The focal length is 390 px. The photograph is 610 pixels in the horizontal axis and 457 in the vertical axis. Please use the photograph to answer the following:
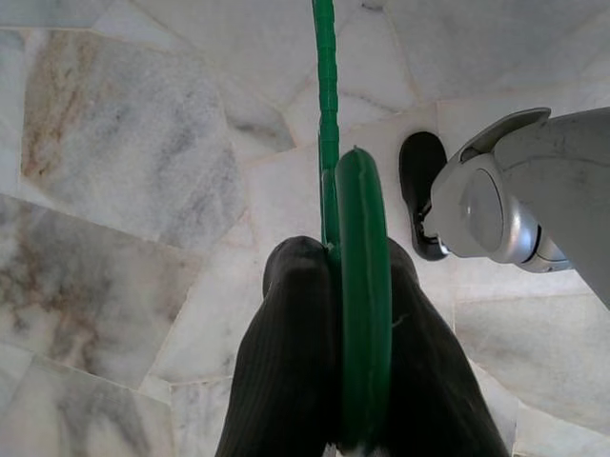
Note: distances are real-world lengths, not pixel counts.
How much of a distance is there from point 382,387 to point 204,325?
707 millimetres

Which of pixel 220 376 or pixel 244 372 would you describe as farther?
pixel 220 376

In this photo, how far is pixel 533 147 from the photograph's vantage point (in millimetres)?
215

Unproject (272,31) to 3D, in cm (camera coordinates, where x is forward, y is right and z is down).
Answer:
(59.3, -5.6, -30.3)

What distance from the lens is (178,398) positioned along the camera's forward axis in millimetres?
754

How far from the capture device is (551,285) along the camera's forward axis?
0.610 m

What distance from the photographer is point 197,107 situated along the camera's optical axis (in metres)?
0.638

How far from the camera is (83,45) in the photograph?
64.7 cm

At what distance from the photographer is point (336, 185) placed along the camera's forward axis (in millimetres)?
68

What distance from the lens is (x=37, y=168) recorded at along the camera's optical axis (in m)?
0.712

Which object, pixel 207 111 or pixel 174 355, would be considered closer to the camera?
pixel 207 111

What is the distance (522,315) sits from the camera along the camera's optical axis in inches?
24.62

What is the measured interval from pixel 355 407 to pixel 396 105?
1.907 ft

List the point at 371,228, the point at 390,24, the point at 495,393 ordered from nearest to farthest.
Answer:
the point at 371,228
the point at 390,24
the point at 495,393

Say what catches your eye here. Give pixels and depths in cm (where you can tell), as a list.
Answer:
- green hanger (358, 286)
- marble floor (125, 180): 68.7 cm

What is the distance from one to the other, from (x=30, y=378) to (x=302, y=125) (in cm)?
78.1

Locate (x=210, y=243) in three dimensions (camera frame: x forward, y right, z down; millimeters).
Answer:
(683, -174, 29)

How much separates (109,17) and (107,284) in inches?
18.53
